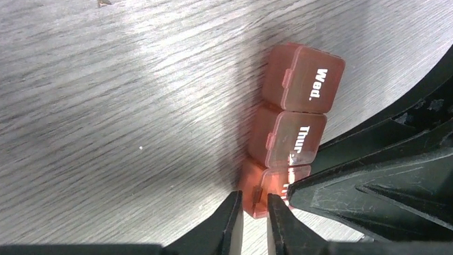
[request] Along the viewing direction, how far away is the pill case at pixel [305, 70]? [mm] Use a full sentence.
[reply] The range from the camera to the pill case at pixel [305, 70] is 131 millimetres.
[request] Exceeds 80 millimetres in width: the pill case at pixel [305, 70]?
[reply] Nope
